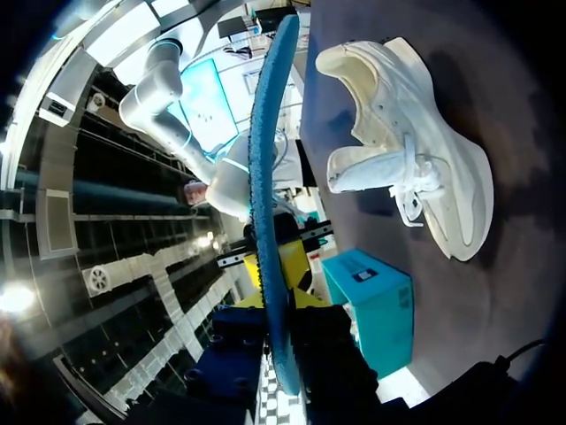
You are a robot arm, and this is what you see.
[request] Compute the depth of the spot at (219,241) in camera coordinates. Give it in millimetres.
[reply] About 6987 mm.
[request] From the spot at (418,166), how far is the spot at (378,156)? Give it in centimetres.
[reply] Around 4.1 cm.
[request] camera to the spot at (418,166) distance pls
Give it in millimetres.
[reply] 121 mm or so.
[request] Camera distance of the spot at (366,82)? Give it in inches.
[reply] Its depth is about 6.8 in.
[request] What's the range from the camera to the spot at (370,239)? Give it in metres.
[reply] Approximately 0.486 m.
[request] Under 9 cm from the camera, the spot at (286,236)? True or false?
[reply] false
